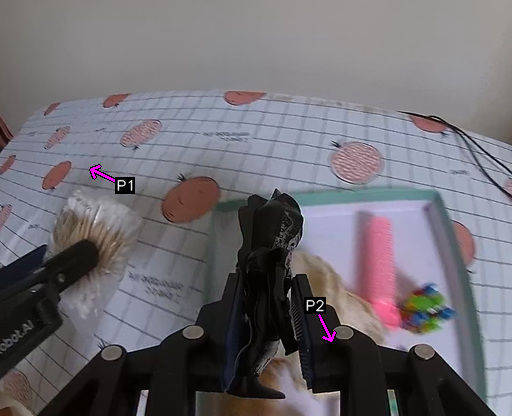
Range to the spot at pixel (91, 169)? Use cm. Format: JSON {"result_cm": 36.8}
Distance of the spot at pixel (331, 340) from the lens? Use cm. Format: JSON {"result_cm": 7.2}
